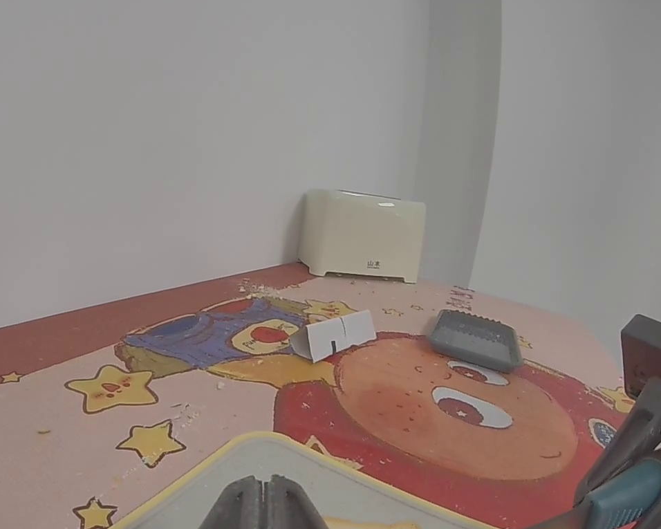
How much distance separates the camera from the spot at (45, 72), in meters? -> 0.249
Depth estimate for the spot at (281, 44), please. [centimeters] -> 57.5
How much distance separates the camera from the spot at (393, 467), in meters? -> 0.195
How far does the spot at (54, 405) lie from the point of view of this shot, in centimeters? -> 17.4
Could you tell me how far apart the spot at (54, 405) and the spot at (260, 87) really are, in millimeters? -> 537
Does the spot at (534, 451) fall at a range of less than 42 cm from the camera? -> yep
